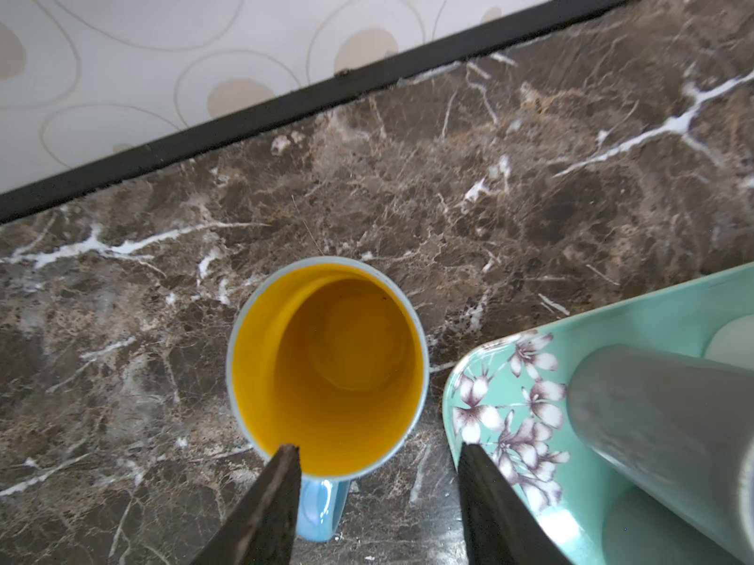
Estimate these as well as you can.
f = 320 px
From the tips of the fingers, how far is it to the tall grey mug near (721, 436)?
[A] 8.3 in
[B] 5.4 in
B
